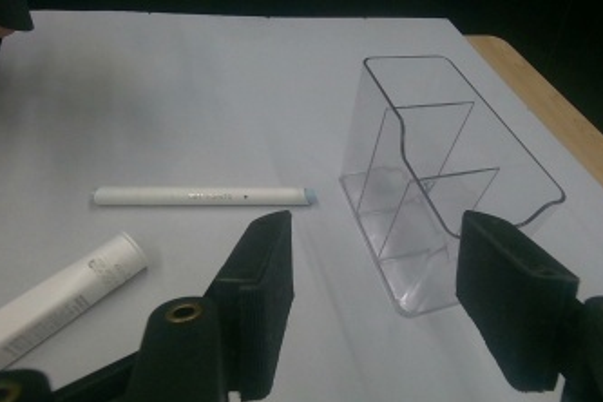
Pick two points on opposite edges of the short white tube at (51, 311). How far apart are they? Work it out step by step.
Physical span: about 2.4 cm
Edge pixels: (36, 287), (61, 326)
Apparent span = sqrt((61 - 36)^2 + (326 - 287)^2) = 46 px
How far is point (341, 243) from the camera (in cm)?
27.4
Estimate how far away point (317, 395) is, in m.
0.209
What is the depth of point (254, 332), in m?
0.069
